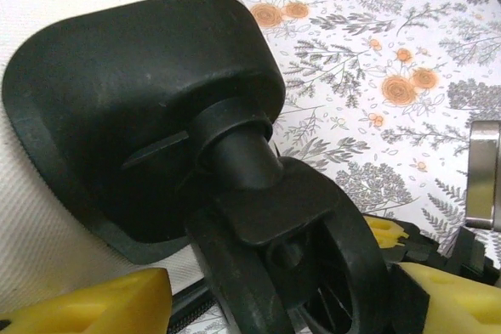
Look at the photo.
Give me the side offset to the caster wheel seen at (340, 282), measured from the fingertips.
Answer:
Right by 1.5 cm
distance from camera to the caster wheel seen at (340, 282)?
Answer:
8.7 cm
